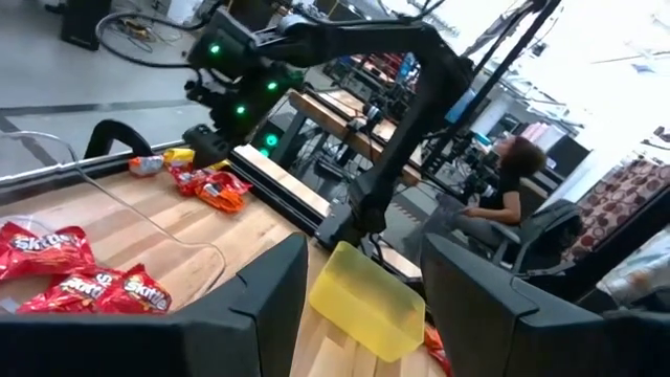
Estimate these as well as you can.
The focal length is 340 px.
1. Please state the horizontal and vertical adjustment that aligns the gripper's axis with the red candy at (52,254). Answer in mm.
Move 305 mm to the left and 125 mm down.
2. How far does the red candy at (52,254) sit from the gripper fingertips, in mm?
Looks like 389 mm.
